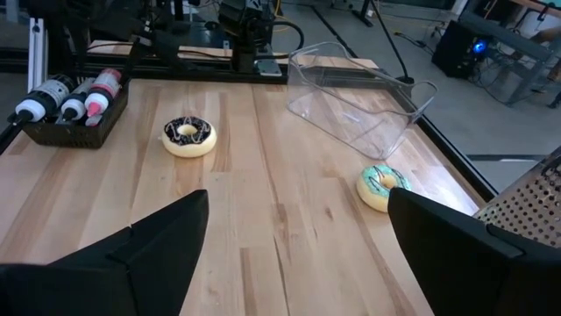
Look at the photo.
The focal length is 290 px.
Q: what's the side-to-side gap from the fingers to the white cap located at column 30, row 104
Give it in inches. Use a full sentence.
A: The TCP must translate sideways to align with the white cap located at column 30, row 104, by 13.5 in to the left.
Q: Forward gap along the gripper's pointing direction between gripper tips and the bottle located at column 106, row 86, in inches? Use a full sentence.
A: Along where the gripper points, the separation between its tips and the bottle located at column 106, row 86 is 13.8 in.
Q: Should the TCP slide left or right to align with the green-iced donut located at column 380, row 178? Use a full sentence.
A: Aligning the TCP with the green-iced donut located at column 380, row 178 requires a shift to the right.
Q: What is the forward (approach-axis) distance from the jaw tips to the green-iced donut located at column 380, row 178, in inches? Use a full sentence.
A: To be level with the green-iced donut located at column 380, row 178, the gripper must still advance 11.7 in.
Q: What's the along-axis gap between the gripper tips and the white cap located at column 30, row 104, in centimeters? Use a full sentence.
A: To be level with the white cap located at column 30, row 104, the gripper must still advance 28.0 cm.
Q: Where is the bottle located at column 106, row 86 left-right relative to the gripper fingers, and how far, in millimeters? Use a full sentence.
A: Centering the tool tip on the bottle located at column 106, row 86 calls for a sideways translation of 279 mm to the left.
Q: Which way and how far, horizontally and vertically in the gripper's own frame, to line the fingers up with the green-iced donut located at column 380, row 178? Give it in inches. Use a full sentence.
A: The in-plane displacement from the gripper axis to the green-iced donut located at column 380, row 178 amounts to 5.5 in to the right and 4.9 in down.
